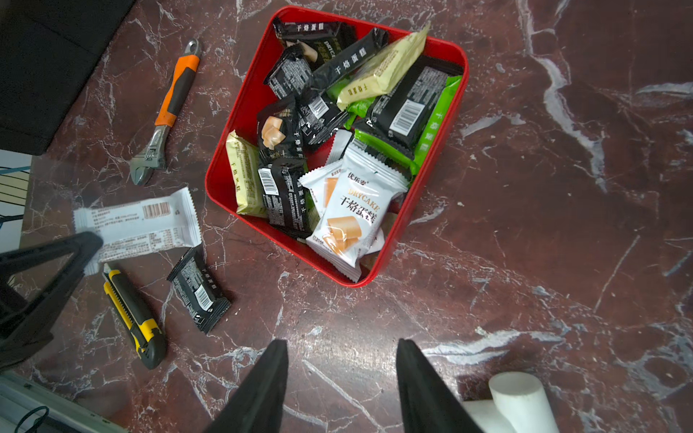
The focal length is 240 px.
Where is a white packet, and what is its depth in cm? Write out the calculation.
Location: (369, 184)
Endpoints: (323, 256), (381, 162)
Span in the image = √((381 - 323)² + (256 - 162)²) = 110 px
True span ≈ 8.6 cm
Depth = focal length · true span / span in the image = 240 · 8.6 / 110 = 18.8 cm
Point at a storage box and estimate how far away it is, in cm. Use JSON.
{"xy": [256, 96], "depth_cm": 25.0}
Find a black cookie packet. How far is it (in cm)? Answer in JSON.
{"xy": [287, 78], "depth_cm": 24.0}
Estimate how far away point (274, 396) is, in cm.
8.0
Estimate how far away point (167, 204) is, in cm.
24.6
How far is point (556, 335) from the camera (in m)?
0.187
